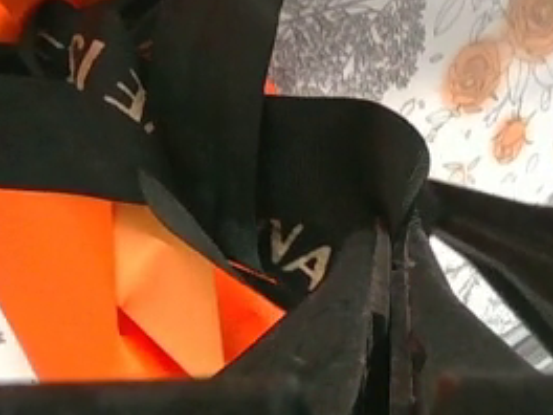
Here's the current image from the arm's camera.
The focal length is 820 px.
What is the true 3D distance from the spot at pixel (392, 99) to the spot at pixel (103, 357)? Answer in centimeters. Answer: 15.8
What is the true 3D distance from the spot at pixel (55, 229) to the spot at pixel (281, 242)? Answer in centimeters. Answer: 5.3
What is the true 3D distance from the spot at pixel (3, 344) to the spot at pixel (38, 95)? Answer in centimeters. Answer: 11.6
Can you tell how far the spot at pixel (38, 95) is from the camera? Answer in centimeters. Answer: 18.8
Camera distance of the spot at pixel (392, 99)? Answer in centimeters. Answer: 30.8
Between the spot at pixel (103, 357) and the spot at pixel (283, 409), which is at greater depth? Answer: spot at pixel (103, 357)
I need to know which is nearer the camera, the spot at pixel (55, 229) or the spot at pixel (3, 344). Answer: spot at pixel (55, 229)
